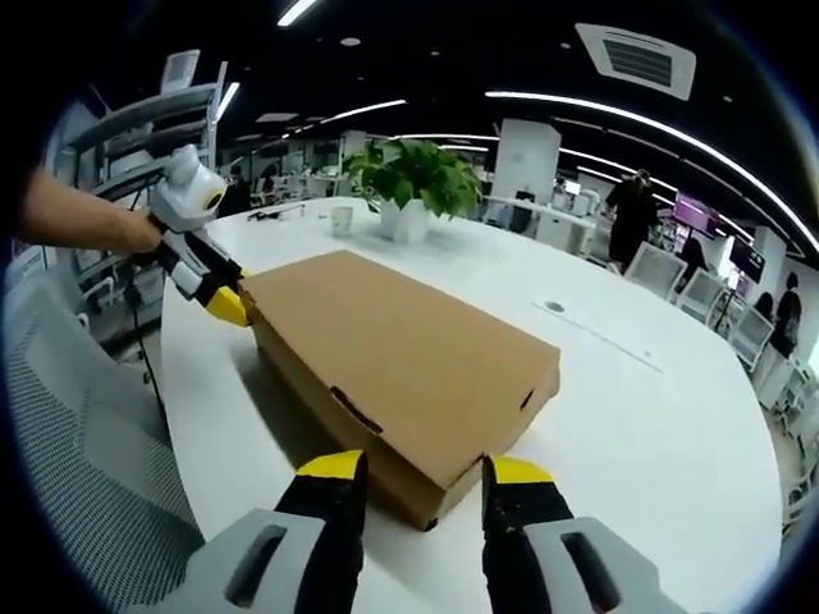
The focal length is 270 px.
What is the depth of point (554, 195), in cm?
456.8
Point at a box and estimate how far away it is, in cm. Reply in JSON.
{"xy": [413, 377], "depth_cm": 14.8}
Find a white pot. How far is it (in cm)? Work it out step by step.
Position in the image: (405, 224)
Opposite edges: (380, 221), (429, 221)
Size in the image = 429 - 380 = 49 px
True size: about 13.6 cm
Distance = focal length * true size / size in the image = 270 * 13.6 / 49 = 74.9 cm
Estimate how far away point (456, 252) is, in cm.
69.4
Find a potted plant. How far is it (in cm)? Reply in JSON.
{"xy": [416, 178], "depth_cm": 58.6}
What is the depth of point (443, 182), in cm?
60.2
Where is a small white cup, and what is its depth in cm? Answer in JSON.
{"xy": [339, 214], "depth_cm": 72.1}
